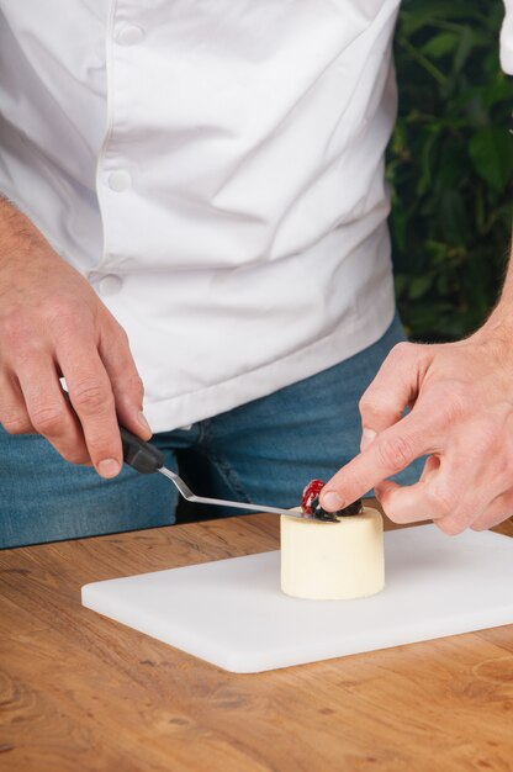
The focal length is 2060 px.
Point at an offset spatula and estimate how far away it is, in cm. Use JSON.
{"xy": [154, 464], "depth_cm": 144.6}
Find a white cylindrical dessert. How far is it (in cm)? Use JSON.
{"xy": [333, 556], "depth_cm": 139.1}
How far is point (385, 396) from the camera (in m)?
1.438
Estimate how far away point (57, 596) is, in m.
1.402
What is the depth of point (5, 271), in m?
1.509
